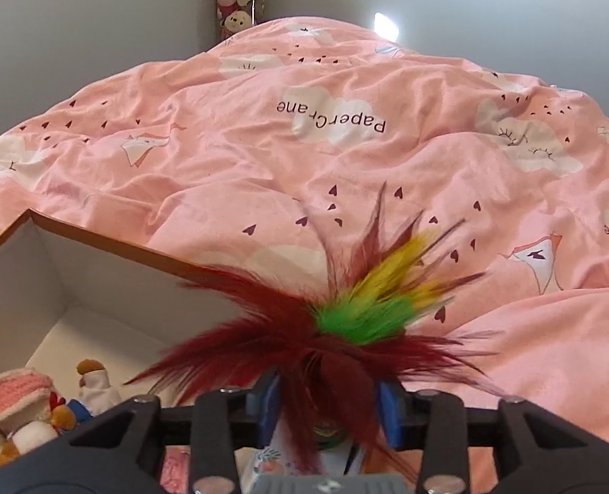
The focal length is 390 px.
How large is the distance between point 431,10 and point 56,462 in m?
2.101

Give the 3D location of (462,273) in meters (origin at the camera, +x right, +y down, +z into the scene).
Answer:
(0.149, 0.023, 0.350)

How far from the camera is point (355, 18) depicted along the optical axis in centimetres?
184.7

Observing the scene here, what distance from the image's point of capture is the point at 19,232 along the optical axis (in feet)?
0.846

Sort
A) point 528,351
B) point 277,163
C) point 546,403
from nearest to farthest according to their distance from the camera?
point 546,403 < point 528,351 < point 277,163

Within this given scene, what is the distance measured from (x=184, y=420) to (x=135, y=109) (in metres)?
0.656

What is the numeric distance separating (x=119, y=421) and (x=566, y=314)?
0.345 m

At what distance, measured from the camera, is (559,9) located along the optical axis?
4.194ft

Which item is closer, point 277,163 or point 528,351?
point 528,351

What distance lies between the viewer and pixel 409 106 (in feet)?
1.924

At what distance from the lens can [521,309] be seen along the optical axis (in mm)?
304

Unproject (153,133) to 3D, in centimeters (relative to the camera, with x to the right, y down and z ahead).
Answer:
(-23.4, -17.8, 56.3)

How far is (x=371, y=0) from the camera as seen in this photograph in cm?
174.5

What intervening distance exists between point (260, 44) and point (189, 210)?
0.702 metres

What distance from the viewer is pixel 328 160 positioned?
52.1 cm

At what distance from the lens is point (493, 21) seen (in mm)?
1498

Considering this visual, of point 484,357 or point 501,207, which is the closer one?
point 484,357

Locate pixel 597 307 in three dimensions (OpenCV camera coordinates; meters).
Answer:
(0.270, 0.051, 0.288)

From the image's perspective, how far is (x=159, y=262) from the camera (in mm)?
237

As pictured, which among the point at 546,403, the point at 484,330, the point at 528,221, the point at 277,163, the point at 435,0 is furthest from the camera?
the point at 435,0

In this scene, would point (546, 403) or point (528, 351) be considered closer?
point (546, 403)

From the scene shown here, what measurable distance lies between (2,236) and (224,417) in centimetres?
27.6

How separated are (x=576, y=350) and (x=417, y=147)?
0.377 metres
